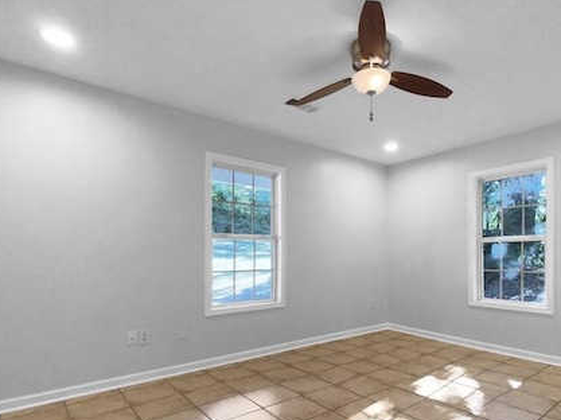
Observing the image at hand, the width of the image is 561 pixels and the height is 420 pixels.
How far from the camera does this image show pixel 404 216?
5.18 metres

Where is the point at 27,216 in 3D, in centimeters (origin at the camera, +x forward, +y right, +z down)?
(312, -191, 7)

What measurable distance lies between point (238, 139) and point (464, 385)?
134 inches

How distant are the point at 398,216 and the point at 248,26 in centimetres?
368

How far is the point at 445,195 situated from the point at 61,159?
4.23m

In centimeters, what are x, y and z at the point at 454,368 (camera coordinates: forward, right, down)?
(335, 178, 162)

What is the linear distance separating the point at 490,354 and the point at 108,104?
470 cm

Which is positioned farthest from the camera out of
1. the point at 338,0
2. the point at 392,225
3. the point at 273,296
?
the point at 392,225

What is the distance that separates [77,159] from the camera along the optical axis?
335cm

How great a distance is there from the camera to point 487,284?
4.20 metres

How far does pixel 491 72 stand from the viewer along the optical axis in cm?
269

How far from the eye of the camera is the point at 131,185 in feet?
11.7

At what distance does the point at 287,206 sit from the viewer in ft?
14.6

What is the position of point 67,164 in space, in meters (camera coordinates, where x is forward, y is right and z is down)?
(3.31, -1.71, -0.35)

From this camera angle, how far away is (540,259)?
12.1 ft

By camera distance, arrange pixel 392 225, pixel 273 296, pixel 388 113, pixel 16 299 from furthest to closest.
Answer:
pixel 392 225 > pixel 273 296 > pixel 388 113 > pixel 16 299

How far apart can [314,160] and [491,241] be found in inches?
98.6

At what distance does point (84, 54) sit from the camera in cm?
296

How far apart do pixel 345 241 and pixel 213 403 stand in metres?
2.78

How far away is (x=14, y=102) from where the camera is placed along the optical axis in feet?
10.3

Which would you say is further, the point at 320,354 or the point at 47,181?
the point at 320,354

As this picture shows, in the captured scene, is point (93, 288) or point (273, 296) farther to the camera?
point (273, 296)

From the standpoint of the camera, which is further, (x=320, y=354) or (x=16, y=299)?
(x=320, y=354)
